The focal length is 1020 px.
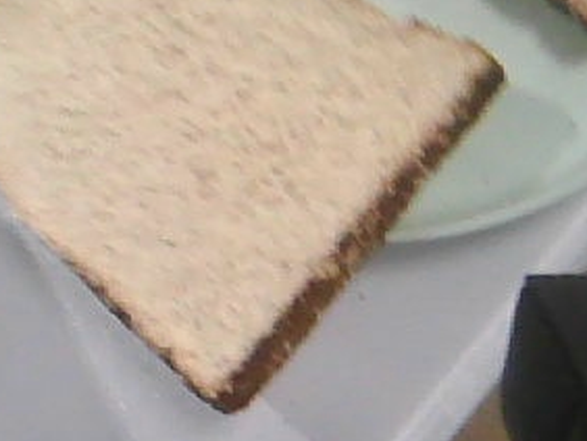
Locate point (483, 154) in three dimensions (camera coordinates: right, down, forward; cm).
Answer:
(5.1, -1.8, 27.5)

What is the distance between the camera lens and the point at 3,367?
1.006ft

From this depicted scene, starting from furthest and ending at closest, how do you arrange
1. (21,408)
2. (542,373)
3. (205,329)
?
(21,408) > (205,329) > (542,373)

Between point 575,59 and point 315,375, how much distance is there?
0.109 m

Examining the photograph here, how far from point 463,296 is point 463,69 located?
6.0 cm

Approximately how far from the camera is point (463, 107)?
0.255m

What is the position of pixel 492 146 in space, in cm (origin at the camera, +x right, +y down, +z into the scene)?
(5.3, -2.0, 27.5)

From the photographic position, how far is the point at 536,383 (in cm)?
10.5

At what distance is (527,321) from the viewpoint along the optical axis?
109mm

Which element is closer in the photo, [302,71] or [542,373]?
[542,373]

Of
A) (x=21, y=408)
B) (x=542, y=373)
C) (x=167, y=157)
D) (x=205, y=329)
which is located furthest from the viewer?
(x=21, y=408)

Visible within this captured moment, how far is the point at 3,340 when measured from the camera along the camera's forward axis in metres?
0.309

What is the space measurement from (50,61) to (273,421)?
0.387 feet

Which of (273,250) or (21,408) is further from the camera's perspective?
(21,408)

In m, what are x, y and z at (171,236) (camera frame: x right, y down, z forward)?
(-0.032, 0.004, 0.267)

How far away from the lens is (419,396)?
27.2 cm

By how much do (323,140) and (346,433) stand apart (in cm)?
7.6

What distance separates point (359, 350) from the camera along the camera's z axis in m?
0.279

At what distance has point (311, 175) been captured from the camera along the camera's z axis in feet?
0.856

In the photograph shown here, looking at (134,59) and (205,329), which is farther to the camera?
(134,59)

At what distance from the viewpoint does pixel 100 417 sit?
29.5cm

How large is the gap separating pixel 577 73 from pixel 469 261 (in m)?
0.057

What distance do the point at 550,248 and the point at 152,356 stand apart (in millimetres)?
114
